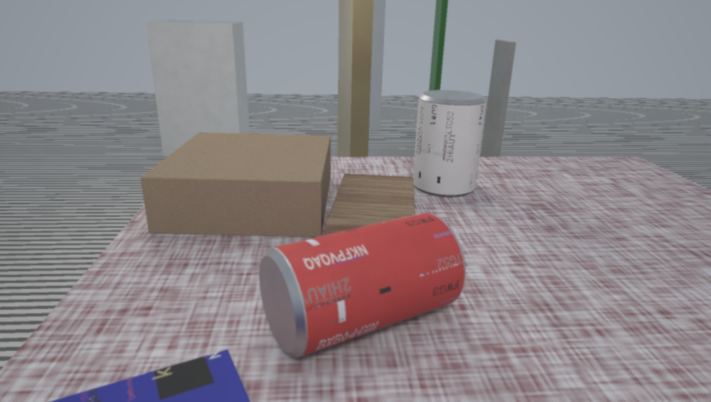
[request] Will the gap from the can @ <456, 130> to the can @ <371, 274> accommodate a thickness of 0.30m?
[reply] no
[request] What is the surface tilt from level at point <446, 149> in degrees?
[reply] about 90 deg
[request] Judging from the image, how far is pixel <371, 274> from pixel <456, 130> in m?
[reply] about 0.28m
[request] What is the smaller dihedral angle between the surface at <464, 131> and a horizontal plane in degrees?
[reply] about 90 deg
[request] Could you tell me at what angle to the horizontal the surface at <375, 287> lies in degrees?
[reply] about 67 deg
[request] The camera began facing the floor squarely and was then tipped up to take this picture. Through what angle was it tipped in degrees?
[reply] about 68 deg
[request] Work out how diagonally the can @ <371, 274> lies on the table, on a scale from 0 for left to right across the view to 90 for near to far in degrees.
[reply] about 30 deg
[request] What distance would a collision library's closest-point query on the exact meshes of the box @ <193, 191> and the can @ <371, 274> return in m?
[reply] about 0.09m
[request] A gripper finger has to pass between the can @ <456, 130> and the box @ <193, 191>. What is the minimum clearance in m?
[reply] about 0.10m
